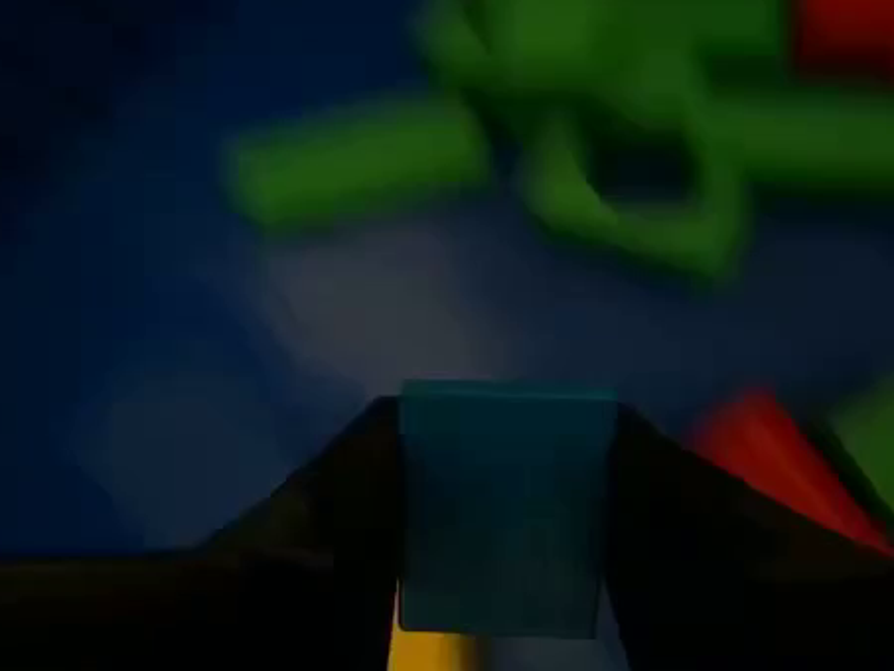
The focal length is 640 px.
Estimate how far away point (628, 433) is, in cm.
9.0
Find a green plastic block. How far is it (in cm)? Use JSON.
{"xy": [377, 158], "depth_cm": 21.9}
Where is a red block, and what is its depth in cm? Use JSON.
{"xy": [750, 441], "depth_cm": 16.7}
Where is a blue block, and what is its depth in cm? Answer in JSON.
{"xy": [504, 443], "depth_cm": 8.7}
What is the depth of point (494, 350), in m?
0.216
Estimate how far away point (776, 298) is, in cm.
20.1
